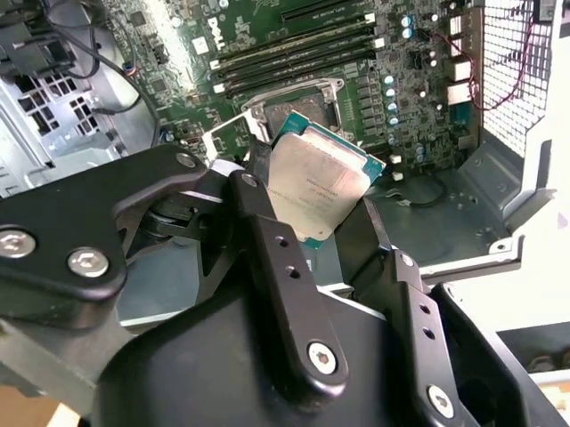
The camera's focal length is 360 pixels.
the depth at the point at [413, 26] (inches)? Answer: Around 12.0 inches.
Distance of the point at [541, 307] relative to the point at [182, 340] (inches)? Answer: Around 12.4 inches.
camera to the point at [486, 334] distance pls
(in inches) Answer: Around 3.8 inches.
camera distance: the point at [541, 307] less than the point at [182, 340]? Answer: No.
